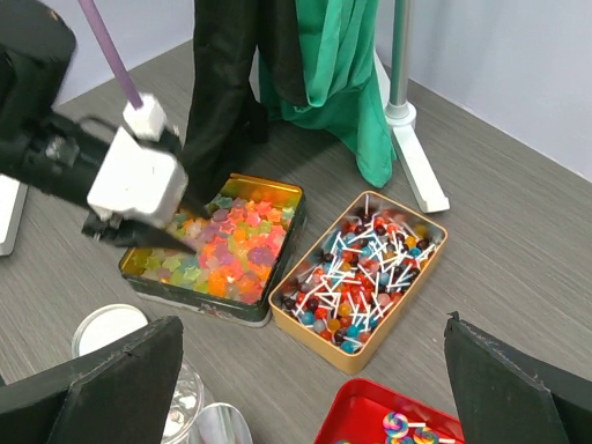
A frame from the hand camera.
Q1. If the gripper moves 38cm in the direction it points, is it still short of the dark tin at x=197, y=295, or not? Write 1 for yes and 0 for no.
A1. 0

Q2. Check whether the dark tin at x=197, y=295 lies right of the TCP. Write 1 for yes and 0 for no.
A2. 0

